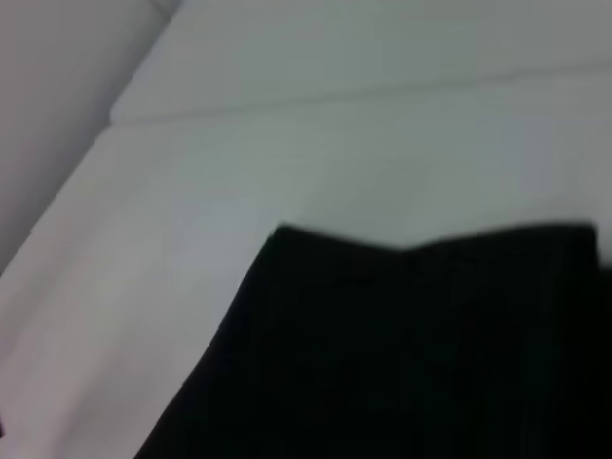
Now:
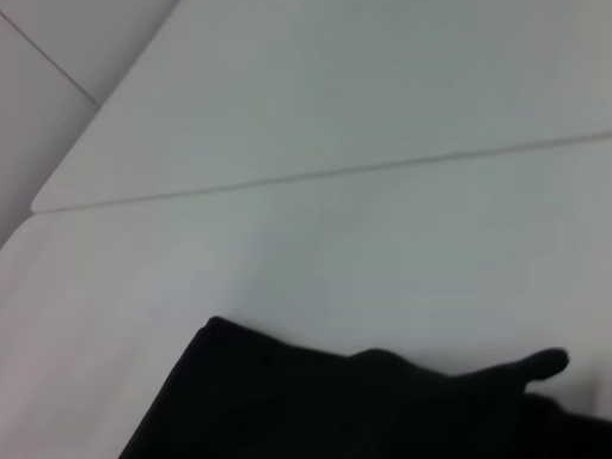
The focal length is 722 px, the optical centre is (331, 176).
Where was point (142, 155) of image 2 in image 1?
[212, 66]
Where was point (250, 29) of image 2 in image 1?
out of view
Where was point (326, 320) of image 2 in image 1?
[393, 225]
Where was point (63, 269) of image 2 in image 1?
[140, 174]
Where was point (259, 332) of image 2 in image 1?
[328, 235]
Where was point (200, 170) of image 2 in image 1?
[268, 80]
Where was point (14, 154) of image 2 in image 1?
[90, 64]
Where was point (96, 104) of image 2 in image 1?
[165, 15]
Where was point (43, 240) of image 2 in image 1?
[120, 147]
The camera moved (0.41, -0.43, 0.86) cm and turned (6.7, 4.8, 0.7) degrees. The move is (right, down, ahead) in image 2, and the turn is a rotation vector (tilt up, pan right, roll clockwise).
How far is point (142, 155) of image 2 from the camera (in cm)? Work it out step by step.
Same point in image 1: (212, 66)
Lens distortion: small
Without the rotation = (212, 66) rotated by (-6.7, -4.8, -0.7) degrees = (150, 152)
Shift in x = 150 - 142 = 8 px, too small to triangulate
Depth by eye ≈ 74.3 cm
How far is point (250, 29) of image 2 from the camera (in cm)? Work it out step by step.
Same point in image 1: out of view, so can't triangulate
Depth by eye ≈ 80.3 cm
